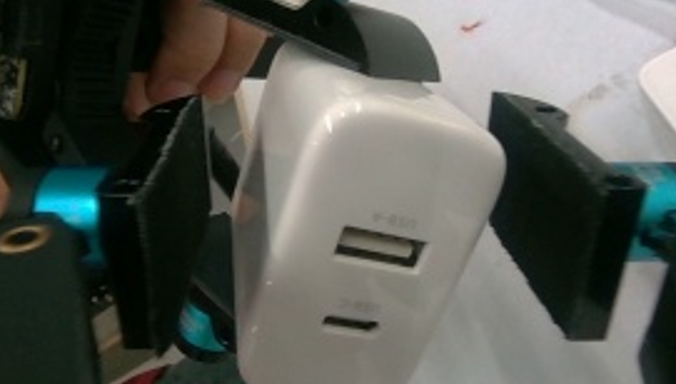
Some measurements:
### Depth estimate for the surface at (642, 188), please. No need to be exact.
Approx. 7 centimeters.

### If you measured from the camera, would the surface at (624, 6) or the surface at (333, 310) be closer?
The surface at (333, 310).

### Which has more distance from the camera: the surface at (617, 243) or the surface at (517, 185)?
The surface at (517, 185).

